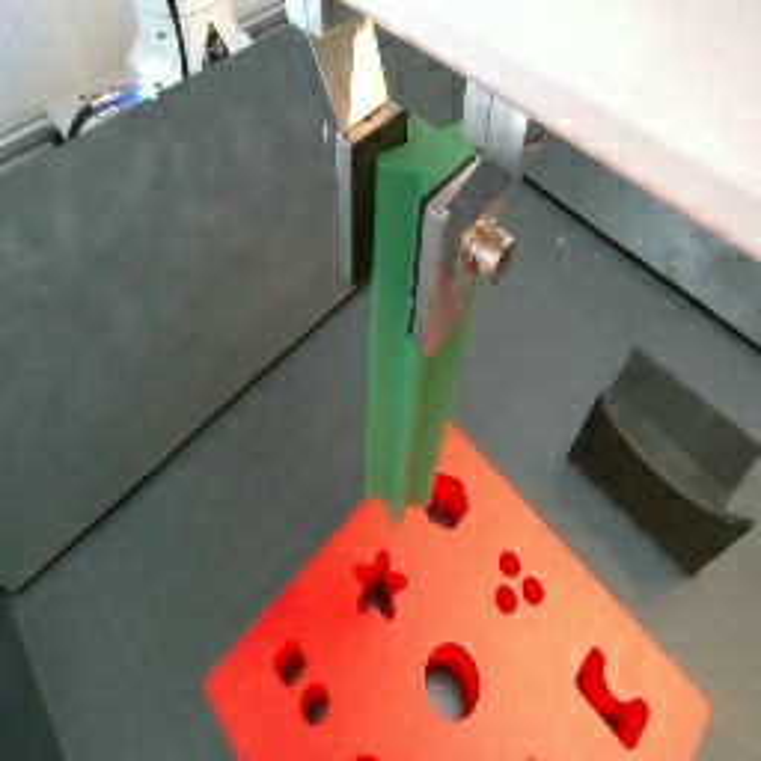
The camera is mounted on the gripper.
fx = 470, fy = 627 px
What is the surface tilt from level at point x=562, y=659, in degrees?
approximately 1 degree

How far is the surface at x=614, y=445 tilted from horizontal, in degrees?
approximately 89 degrees

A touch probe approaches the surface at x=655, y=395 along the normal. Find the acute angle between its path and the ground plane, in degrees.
approximately 39 degrees

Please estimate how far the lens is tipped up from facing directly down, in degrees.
approximately 37 degrees

